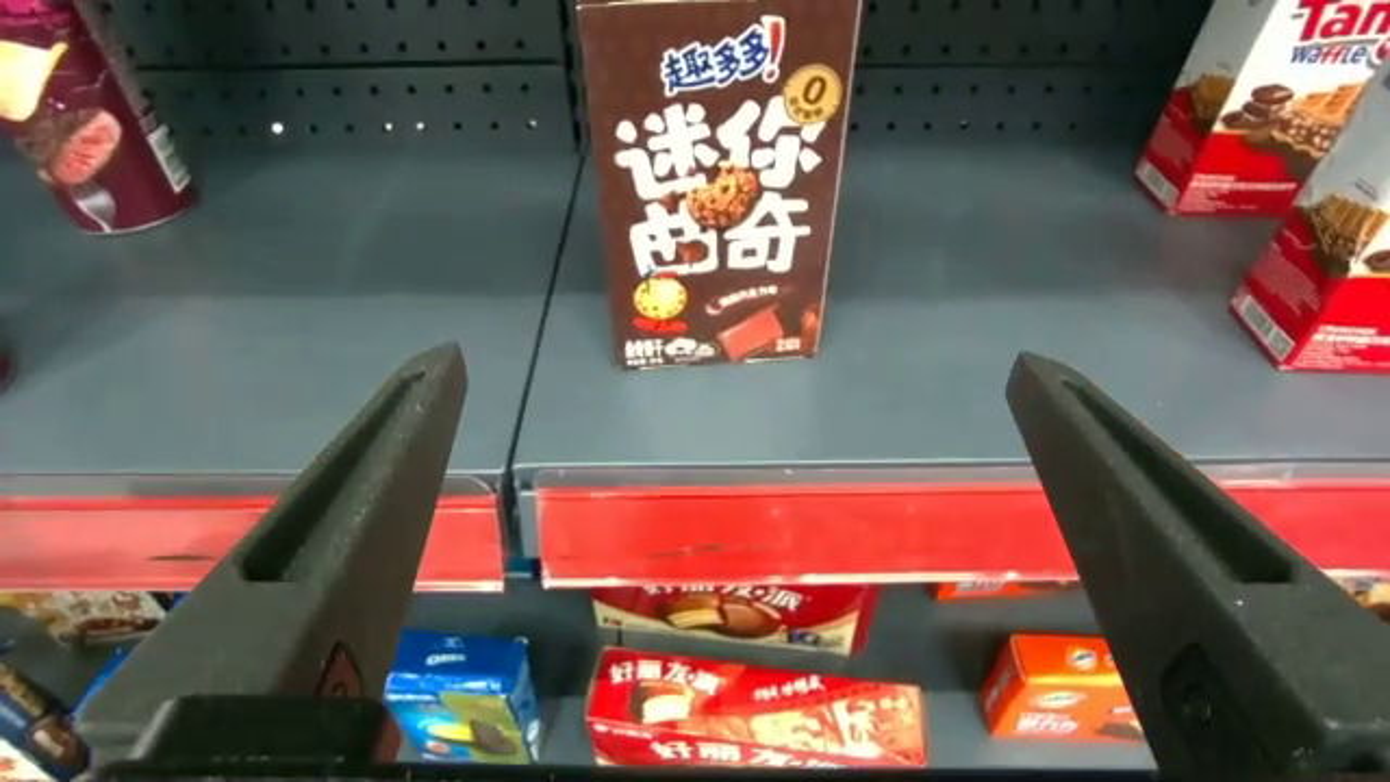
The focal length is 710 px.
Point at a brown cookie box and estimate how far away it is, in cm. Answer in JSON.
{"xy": [713, 185], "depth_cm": 25.1}
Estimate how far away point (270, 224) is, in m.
0.406
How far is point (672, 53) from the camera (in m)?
0.221
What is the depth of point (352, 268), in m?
0.375
